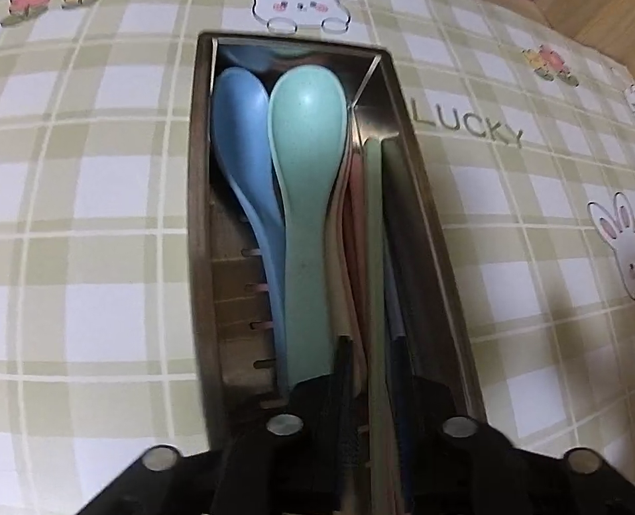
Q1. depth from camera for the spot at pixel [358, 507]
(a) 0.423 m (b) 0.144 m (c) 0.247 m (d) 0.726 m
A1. b

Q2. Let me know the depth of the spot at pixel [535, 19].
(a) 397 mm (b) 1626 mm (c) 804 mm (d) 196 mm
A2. a

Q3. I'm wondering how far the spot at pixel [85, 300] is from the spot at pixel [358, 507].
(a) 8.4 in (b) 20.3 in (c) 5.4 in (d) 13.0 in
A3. c

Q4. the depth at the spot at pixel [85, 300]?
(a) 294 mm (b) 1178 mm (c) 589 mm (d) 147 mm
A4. d

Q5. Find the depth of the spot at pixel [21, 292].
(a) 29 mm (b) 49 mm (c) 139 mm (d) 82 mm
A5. c

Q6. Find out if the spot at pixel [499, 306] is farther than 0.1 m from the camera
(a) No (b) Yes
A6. b

